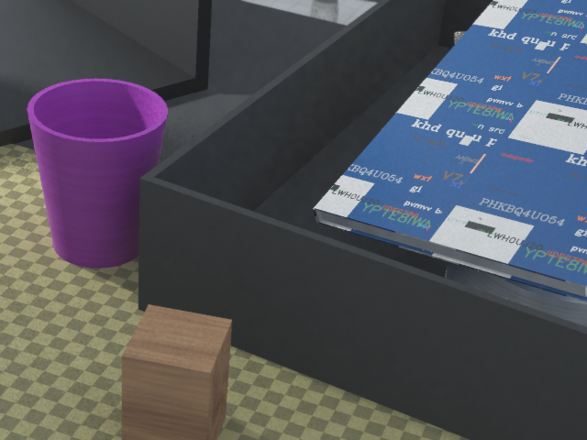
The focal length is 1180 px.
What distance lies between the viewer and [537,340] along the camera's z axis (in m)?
0.481

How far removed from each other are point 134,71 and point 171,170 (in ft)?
0.805

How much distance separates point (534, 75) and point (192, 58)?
254mm

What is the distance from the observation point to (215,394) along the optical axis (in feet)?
1.593

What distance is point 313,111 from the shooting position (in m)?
0.699

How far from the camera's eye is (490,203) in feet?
1.821

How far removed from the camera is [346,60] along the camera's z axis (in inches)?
28.40

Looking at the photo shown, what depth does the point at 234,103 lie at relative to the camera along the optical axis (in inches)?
30.88

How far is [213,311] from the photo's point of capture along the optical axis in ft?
1.837

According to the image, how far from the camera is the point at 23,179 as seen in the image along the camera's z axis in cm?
67.9

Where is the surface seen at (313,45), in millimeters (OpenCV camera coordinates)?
(15, -130, 875)

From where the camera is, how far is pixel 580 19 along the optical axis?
25.63 inches

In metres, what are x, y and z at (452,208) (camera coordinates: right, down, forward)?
(0.075, -0.005, 0.558)

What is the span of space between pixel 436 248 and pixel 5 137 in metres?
0.293

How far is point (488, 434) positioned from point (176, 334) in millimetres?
145

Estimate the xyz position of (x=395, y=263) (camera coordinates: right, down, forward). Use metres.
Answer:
(0.043, 0.019, 0.501)
